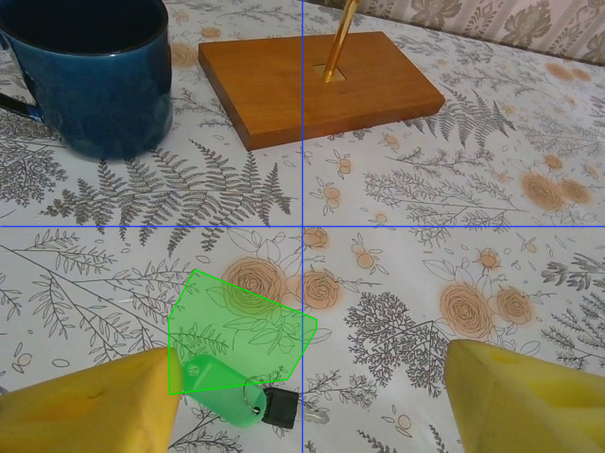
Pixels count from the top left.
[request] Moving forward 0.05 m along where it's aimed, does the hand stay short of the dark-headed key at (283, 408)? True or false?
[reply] true
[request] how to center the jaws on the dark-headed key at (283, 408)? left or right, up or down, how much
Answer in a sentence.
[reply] For the TCP to aim directly at the dark-headed key at (283, 408), the required in-plane correction is 0.014 m left and 0.098 m down.
